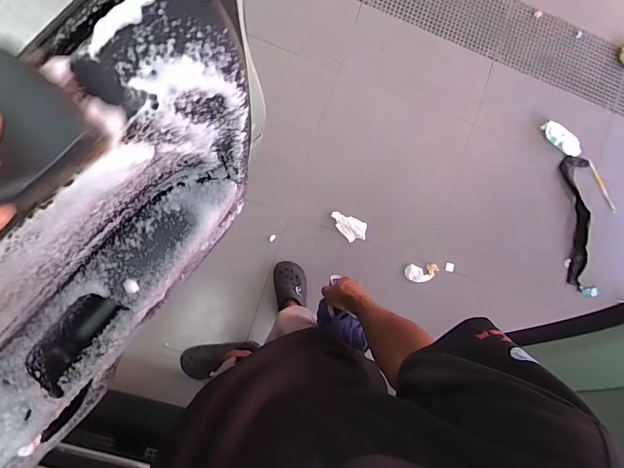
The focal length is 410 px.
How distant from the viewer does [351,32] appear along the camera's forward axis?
5.576 ft

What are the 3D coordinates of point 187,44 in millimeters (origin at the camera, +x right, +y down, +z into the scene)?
(-82, -125, 269)

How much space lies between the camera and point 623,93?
6.656ft

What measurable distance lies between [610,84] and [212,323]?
7.159 feet

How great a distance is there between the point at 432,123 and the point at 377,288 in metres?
0.76

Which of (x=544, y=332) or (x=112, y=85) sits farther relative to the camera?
(x=544, y=332)

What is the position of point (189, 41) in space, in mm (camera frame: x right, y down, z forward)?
(-81, -127, 269)

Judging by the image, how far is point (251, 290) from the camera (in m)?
1.55

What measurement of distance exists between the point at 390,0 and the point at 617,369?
1.53m

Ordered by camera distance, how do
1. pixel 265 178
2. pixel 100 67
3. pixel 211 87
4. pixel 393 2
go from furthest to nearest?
pixel 393 2 > pixel 265 178 > pixel 211 87 > pixel 100 67

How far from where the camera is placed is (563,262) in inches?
70.75

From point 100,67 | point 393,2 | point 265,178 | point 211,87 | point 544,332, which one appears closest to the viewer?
point 100,67

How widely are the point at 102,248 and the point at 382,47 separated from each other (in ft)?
5.07

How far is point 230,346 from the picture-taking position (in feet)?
4.86

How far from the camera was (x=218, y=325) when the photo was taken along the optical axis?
4.998ft

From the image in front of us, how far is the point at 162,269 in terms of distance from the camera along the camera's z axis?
0.50 meters

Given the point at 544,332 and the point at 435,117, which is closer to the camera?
the point at 544,332

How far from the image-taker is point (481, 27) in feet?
5.91

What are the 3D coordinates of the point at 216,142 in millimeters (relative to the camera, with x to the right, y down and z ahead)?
(-90, -87, 386)

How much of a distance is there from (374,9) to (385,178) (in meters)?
0.70

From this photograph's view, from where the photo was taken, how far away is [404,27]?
1682 millimetres

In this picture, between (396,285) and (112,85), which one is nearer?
(112,85)

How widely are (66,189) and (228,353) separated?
1.28 meters
